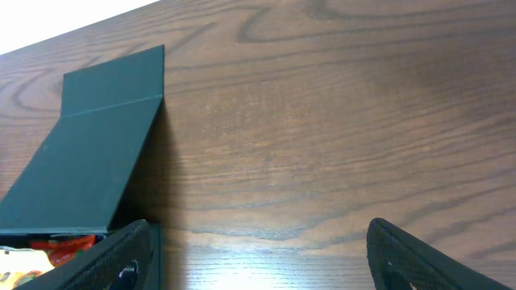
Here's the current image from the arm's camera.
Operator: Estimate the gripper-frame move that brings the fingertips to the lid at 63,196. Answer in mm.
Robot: left by 224 / down by 110 / forward by 175
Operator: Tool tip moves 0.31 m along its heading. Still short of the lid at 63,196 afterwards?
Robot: No
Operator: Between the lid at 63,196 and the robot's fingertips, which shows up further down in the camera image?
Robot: The robot's fingertips
